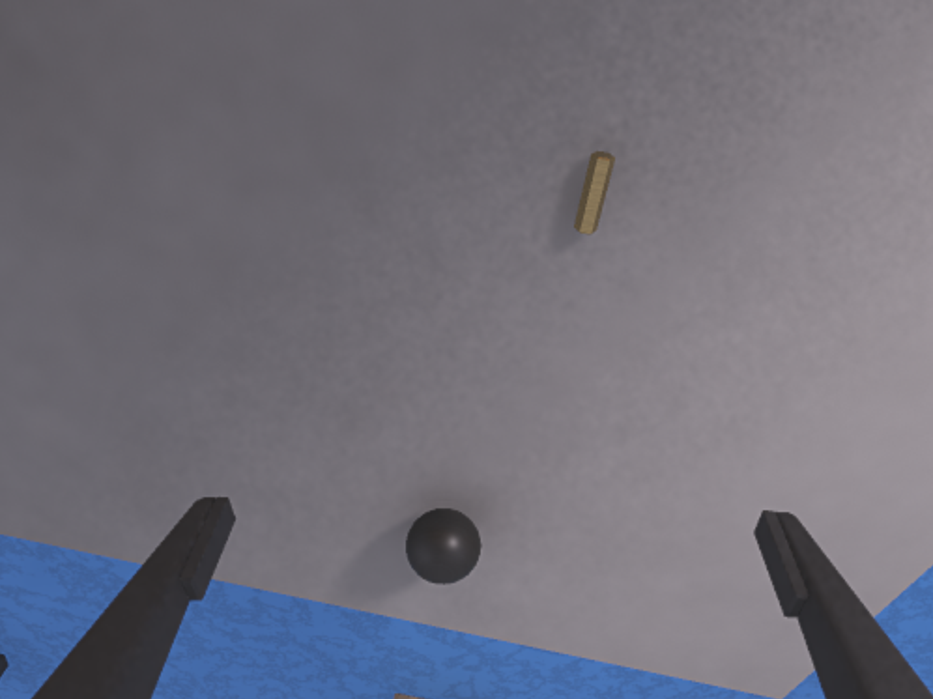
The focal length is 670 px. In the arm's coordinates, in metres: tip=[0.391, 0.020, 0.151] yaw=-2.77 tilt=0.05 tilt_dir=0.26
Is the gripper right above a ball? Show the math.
Ball: at (444, 546)
Where the gripper would land: (524, 176)
Offset right in the image ≈ -0.034 m
Offset up in the image ≈ -0.185 m
Image right, in the arm's axes = (cos(yaw), sin(yaw)) = (cos(-2.77), sin(-2.77)) = (-0.932, -0.363)
Image up, in the arm's axes = (-sin(yaw), cos(yaw)) = (0.363, -0.932)
Move = offset right × image right + offset up × image up = -0.034 × (-0.932, -0.363) + (-0.185) × (0.363, -0.932) = (-0.035, 0.185) m
New position = tip + move = (0.391, 0.020) + (-0.035, 0.185) = (0.356, 0.205) m
Distance to move = √((-0.035)² + 0.185²) = 0.188 m
Lined up (within 0.02 m)? 0.188 ≥ 0.02, so no
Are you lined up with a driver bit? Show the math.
Driver bit: at (593, 191)
Where the gripper would land: (524, 176)
Offset right in the image ≈ 0.027 m
Offset up in the image ≈ -0.002 m
Image right, in the arm's axes = (cos(yaw), sin(yaw)) = (cos(-2.77), sin(-2.77)) = (-0.932, -0.363)
Image up, in the arm's axes = (-sin(yaw), cos(yaw)) = (0.363, -0.932)
Move = offset right × image right + offset up × image up = 0.027 × (-0.932, -0.363) + (-0.002) × (0.363, -0.932) = (-0.026, -0.008) m
New position = tip + move = (0.391, 0.020) + (-0.026, -0.008) = (0.365, 0.012) m
Distance to move = √((-0.026)² + (-0.008)²) = 0.027 m
Lined up (within 0.02 m)? 0.027 ≥ 0.02, so no
